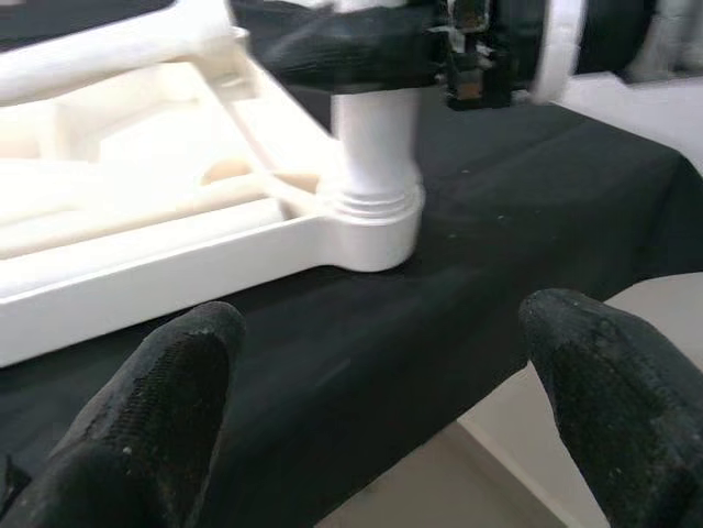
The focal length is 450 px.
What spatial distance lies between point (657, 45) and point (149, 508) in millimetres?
171

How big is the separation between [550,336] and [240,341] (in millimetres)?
53

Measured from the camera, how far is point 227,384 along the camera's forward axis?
0.266 ft

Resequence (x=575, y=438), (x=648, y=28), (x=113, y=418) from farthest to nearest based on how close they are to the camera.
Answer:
1. (x=648, y=28)
2. (x=575, y=438)
3. (x=113, y=418)

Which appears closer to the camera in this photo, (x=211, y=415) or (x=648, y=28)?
(x=211, y=415)

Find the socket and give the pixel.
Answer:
[374, 226]

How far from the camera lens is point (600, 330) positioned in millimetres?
67

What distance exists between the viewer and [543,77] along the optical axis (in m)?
0.129

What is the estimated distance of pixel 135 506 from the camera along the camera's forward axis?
2.18 inches

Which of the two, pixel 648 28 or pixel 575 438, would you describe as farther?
pixel 648 28

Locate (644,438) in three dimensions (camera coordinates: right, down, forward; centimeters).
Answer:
(4.0, 2.4, 6.2)

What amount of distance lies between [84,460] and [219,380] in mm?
26

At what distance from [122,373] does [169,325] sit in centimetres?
2.5

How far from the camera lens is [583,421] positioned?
0.075m

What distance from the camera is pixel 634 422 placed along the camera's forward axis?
0.210ft

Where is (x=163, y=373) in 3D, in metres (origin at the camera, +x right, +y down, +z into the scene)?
(-0.029, 0.017, 0.068)

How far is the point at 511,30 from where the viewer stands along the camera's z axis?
123 mm

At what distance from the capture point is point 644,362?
0.062m
